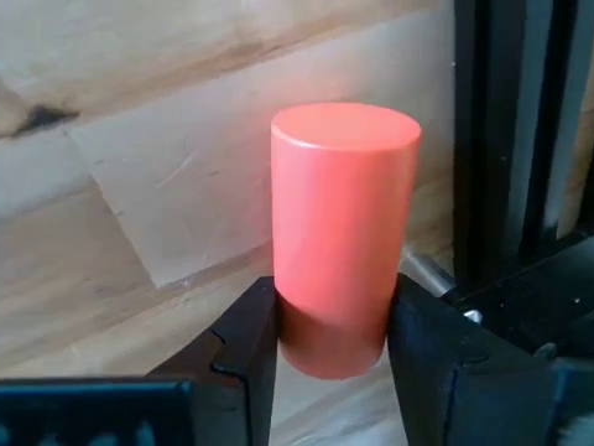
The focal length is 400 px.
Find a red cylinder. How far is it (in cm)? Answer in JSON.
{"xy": [342, 223], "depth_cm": 7.7}
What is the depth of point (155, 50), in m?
0.07
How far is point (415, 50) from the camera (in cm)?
9.0
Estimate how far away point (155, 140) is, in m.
0.08
